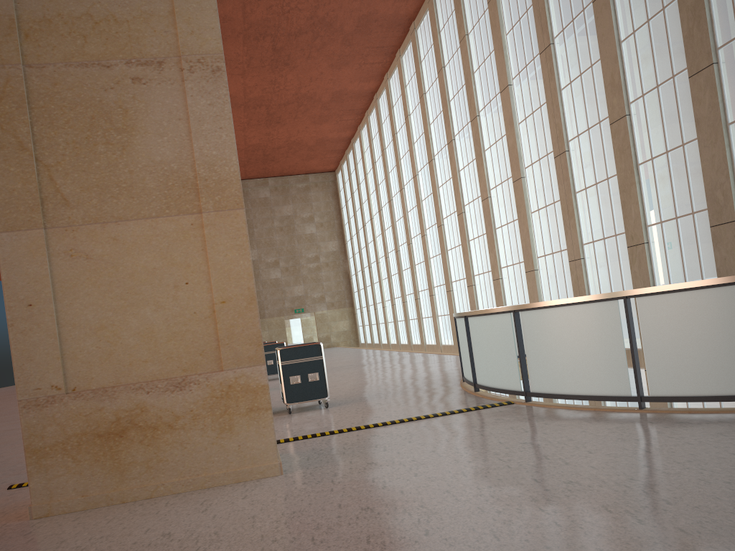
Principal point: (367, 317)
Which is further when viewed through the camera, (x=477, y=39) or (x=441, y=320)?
(x=441, y=320)

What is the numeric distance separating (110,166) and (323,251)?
5507 cm

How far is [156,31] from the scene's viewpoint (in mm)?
8244

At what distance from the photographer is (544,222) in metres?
22.8

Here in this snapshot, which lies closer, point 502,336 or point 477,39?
point 502,336

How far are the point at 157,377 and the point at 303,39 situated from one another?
30227 mm

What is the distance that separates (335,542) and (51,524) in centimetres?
394

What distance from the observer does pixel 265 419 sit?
829cm

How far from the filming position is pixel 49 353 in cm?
784

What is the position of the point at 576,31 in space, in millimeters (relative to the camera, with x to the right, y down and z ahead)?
(6313, -8661, 19231)

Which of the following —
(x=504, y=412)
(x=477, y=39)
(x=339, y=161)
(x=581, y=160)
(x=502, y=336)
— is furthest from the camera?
(x=339, y=161)

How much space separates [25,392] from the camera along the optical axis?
777 centimetres

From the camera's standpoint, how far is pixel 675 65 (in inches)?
603

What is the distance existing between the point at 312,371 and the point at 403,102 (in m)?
26.7

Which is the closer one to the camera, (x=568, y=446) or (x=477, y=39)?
(x=568, y=446)

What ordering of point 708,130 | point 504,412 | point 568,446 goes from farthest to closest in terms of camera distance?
point 708,130, point 504,412, point 568,446

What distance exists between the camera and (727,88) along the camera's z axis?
546 inches

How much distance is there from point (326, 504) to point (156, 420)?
2.73 meters

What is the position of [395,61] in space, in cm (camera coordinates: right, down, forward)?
(165, -1532, 3803)

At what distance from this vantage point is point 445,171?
106ft

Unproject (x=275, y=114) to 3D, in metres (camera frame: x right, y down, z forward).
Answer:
(-6.45, -14.29, 44.77)

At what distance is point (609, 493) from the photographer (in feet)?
18.6

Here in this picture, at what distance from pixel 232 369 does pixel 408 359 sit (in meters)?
20.5
